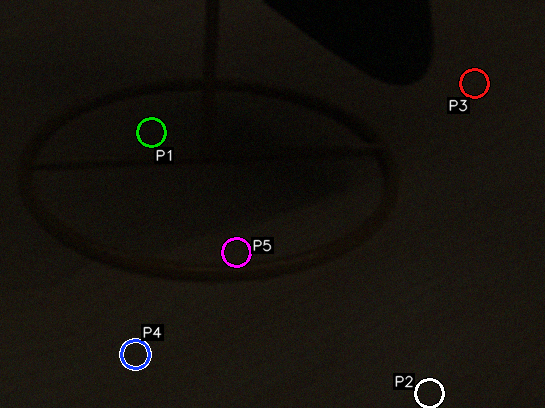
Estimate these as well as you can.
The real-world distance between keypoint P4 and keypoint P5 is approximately 2.3 in.
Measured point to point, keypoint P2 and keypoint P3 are 9.1 in apart.
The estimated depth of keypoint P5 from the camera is 10.0 in.
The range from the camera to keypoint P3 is 15.6 in.
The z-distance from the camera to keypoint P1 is 12.8 in.
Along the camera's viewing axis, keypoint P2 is 8.2 in out.
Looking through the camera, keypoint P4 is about 8.3 in away.
